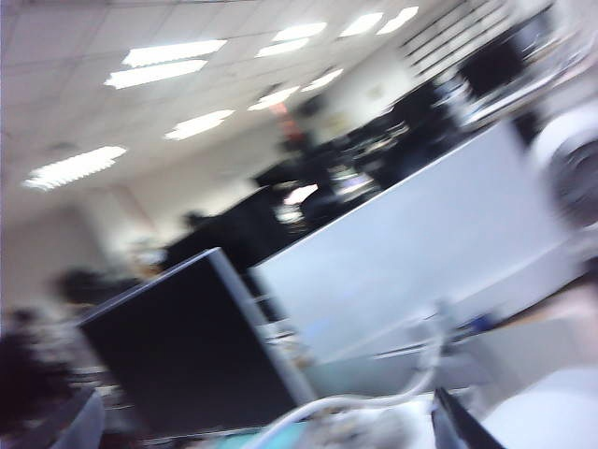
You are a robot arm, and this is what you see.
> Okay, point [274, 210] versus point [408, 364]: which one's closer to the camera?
It looks like point [408, 364] is nearer.
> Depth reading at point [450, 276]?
About 812mm from the camera.
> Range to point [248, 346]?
Around 675mm.
